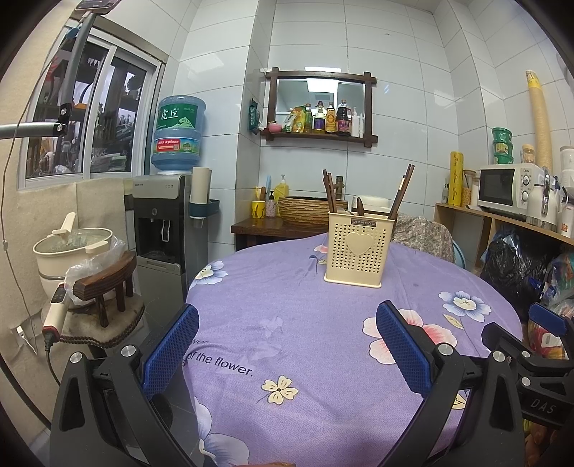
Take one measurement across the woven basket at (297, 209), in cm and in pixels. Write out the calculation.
True span ≈ 13.7 cm
Edge pixels: (303, 225), (304, 197)
Apparent span = √((304 - 303)² + (225 - 197)²) = 28 px
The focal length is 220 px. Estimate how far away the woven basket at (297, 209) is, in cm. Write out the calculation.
Depth = focal length · true span / apparent span = 220 · 13.7 / 28 = 107.6 cm
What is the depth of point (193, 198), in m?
0.910
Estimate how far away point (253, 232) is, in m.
1.066
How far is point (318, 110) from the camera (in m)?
1.241
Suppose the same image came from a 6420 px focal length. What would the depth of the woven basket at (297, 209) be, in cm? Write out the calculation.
Depth = focal length · true span / apparent span = 6420 · 13.7 / 28 = 3141.2 cm
